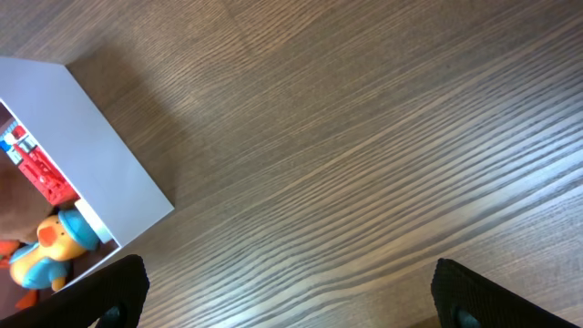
The brown plush at (25, 206) sideways from the fingers: how far? (in centimeters) 26.4 cm to the left
What is the forward (approach-axis) distance from the jaw tips to the brown plush at (25, 206)? (in centimeters) about 17.4 cm
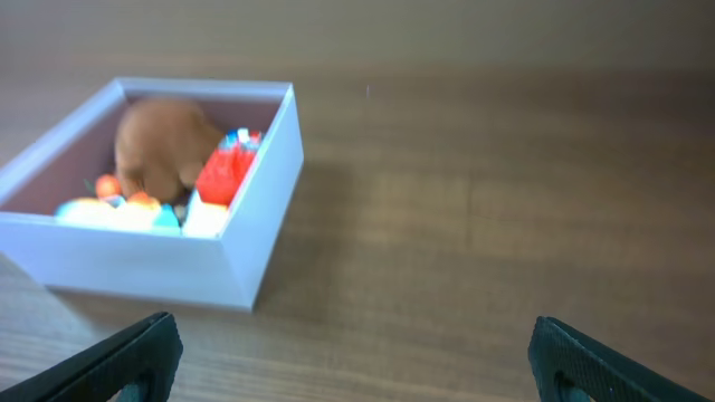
The brown plush at (168, 135) sideways from the fingers: how far? (in centimeters) 16.6 cm to the left
What is the forward (approach-axis) distance from the jaw tips to the small orange toy at (107, 189)? (in centimeters) about 22.0 cm
